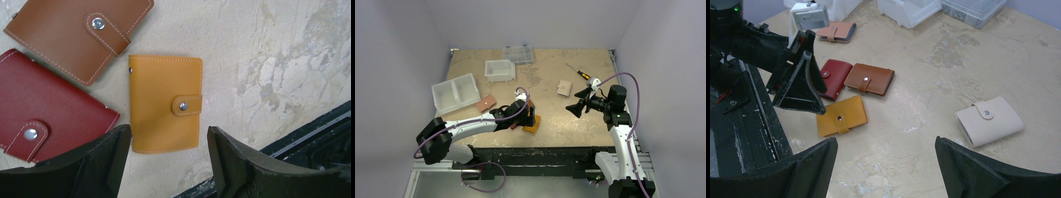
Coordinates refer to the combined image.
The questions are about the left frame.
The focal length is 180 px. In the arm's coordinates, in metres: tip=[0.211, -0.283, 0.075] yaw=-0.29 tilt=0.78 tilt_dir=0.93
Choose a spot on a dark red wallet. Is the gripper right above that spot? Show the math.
Dark red wallet: at (45, 103)
Going straight down, the gripper lands at: (157, 118)
Gap right in the picture: about -0.099 m
Gap up in the picture: about 0.021 m
Picture right, in the arm's axes = (cos(yaw), sin(yaw)) = (cos(-0.29), sin(-0.29)) = (0.958, -0.286)
Picture up, in the arm's axes = (-sin(yaw), cos(yaw)) = (0.286, 0.958)
Move = gap right * picture right + gap up * picture up = -0.099 * (0.958, -0.286) + 0.021 * (0.286, 0.958) = (-0.089, 0.048) m
Target = tip + move = (0.211, -0.283) + (-0.089, 0.048) = (0.122, -0.235) m
Length of the move = sqrt((-0.089)^2 + 0.048^2) = 0.101 m
Lined up (within 0.02 m)? 0.101 >= 0.02, so no
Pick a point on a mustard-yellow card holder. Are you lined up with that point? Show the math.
Mustard-yellow card holder: at (163, 103)
Going straight down, the gripper lands at: (157, 118)
Gap right in the picture: about 0.007 m
Gap up in the picture: about 0.017 m
Picture right, in the arm's axes = (cos(yaw), sin(yaw)) = (cos(-0.29), sin(-0.29)) = (0.958, -0.286)
Picture up, in the arm's axes = (-sin(yaw), cos(yaw)) = (0.286, 0.958)
Move = gap right * picture right + gap up * picture up = 0.007 * (0.958, -0.286) + 0.017 * (0.286, 0.958) = (0.012, 0.014) m
Target = tip + move = (0.211, -0.283) + (0.012, 0.014) = (0.223, -0.269) m
Length of the move = sqrt(0.012^2 + 0.014^2) = 0.018 m
Lined up (within 0.02 m)? 0.018 < 0.02, so yes
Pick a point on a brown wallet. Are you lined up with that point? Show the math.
Brown wallet: at (78, 32)
Going straight down, the gripper lands at: (157, 118)
Gap right in the picture: about -0.070 m
Gap up in the picture: about 0.080 m
Picture right, in the arm's axes = (cos(yaw), sin(yaw)) = (cos(-0.29), sin(-0.29)) = (0.958, -0.286)
Picture up, in the arm's axes = (-sin(yaw), cos(yaw)) = (0.286, 0.958)
Move = gap right * picture right + gap up * picture up = -0.070 * (0.958, -0.286) + 0.080 * (0.286, 0.958) = (-0.044, 0.097) m
Target = tip + move = (0.211, -0.283) + (-0.044, 0.097) = (0.167, -0.186) m
Length of the move = sqrt((-0.044)^2 + 0.097^2) = 0.107 m
Lined up (within 0.02 m)? 0.107 >= 0.02, so no
